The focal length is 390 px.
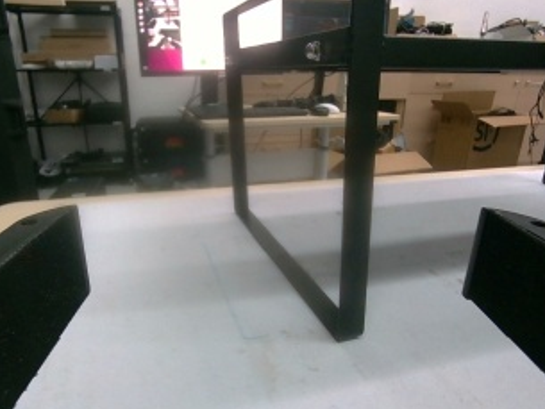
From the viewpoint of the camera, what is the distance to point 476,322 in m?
0.234

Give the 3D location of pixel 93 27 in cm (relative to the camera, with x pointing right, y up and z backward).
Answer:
(-128.4, 127.2, -266.9)

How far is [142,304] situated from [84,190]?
2.659m

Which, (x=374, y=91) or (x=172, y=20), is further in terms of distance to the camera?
(x=172, y=20)

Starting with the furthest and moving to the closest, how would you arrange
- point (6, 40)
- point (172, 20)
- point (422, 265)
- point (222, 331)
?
point (6, 40) > point (172, 20) > point (422, 265) > point (222, 331)

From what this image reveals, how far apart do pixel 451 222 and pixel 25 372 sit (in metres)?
0.385

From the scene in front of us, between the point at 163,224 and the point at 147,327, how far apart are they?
0.156 meters

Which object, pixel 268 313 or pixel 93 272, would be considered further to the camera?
pixel 93 272

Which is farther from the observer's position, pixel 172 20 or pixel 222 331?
pixel 172 20

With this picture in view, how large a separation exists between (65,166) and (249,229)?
2763 mm

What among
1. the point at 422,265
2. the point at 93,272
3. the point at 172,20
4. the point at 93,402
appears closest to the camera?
the point at 93,402

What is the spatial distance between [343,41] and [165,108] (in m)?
3.085

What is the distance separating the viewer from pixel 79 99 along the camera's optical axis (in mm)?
2826

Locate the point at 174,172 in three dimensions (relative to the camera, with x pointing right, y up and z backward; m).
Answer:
(-0.643, 0.209, -2.479)

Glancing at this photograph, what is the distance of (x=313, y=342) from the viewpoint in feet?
0.689

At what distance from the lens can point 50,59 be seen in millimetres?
2467

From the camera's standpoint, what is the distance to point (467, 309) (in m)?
0.246

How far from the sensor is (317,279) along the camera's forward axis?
0.273 m

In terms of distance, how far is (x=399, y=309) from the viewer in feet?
0.798

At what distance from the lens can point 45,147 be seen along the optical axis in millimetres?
2844

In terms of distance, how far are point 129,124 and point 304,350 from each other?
2.836 meters

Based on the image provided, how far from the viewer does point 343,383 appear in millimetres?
184

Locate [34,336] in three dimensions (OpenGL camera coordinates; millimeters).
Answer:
(-43, -24, -66)
